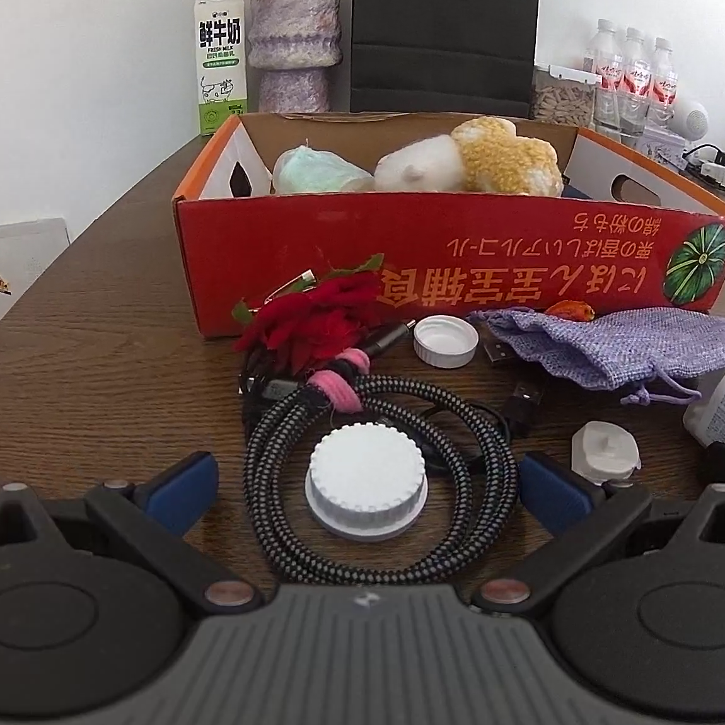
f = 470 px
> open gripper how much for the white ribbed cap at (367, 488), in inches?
Roughly 1.5 in.
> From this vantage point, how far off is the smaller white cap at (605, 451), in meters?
It's roughly 0.160 m from the lens.
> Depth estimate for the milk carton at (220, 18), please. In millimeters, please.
It's about 520 mm away.
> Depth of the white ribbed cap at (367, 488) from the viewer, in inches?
5.5 in from the camera.
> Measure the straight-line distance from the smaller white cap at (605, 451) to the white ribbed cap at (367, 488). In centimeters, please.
~9.2 cm
